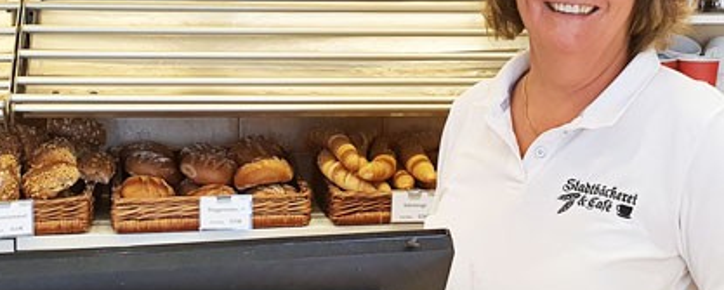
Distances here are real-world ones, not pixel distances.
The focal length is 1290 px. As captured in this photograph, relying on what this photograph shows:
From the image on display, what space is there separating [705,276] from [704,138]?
0.17 metres

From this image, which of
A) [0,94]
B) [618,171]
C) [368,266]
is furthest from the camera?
[0,94]

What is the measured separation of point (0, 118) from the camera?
8.62ft

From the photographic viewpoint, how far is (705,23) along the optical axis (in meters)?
2.93

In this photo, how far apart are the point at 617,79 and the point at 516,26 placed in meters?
0.28

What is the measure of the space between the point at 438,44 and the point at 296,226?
0.54 meters

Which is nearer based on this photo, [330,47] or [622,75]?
[622,75]

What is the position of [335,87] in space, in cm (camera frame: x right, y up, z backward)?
(-6, 12, -278)

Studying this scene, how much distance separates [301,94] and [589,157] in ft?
3.94

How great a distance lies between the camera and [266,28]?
9.32ft

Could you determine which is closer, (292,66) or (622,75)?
(622,75)

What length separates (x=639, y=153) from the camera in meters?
1.60

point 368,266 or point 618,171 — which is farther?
point 618,171

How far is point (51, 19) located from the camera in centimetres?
286

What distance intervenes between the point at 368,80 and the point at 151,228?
0.56 metres

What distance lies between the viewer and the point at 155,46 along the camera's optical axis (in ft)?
9.35

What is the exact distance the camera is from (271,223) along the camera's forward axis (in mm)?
2745

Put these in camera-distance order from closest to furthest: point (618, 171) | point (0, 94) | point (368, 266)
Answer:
1. point (368, 266)
2. point (618, 171)
3. point (0, 94)

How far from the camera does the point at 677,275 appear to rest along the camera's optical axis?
1589mm

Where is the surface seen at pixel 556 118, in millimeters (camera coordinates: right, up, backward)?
(263, 35, -1728)

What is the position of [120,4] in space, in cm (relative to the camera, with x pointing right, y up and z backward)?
(-53, 31, -285)

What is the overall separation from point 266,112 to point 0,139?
586 mm

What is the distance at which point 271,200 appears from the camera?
8.96 feet
